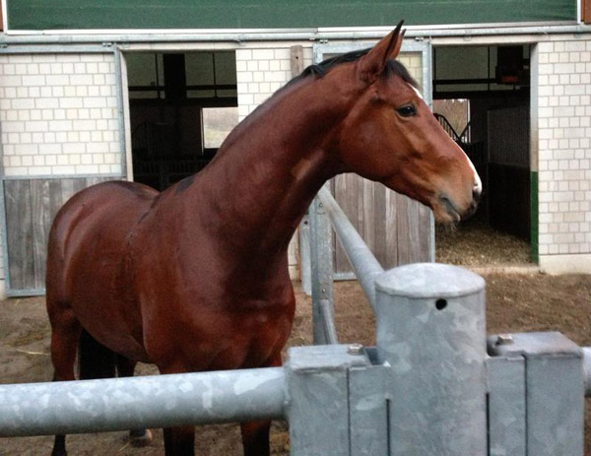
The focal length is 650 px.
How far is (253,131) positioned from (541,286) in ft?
18.1

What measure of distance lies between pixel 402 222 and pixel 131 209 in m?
4.87

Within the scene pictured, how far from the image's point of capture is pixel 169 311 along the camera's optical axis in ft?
6.89

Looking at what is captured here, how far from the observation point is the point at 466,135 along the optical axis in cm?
1692

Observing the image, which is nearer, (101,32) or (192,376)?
(192,376)

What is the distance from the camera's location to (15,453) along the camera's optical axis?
3.47 m

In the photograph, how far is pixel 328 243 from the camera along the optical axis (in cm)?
310

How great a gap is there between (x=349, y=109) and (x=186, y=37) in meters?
5.25

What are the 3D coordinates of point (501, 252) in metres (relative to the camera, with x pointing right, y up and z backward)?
(2.57, -0.31, -8.15)

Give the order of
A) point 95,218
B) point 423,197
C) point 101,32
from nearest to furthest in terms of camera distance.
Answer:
point 423,197 < point 95,218 < point 101,32

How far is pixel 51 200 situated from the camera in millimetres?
6879

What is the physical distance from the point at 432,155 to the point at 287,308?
2.32 ft

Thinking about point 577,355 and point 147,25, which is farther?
point 147,25

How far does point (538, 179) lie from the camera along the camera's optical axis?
285 inches

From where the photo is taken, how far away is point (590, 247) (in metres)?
7.31

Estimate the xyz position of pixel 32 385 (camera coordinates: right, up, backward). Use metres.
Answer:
(-0.30, -0.18, -0.75)

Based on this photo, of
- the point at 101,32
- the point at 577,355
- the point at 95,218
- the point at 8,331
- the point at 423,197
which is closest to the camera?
the point at 577,355

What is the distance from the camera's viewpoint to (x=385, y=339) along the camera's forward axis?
0.74 metres

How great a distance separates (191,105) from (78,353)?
1248 centimetres

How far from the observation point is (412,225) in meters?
7.20

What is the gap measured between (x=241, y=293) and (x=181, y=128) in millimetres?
14672

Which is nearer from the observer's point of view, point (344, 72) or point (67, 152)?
point (344, 72)

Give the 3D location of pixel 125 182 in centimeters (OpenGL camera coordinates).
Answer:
(-87, 23, -333)
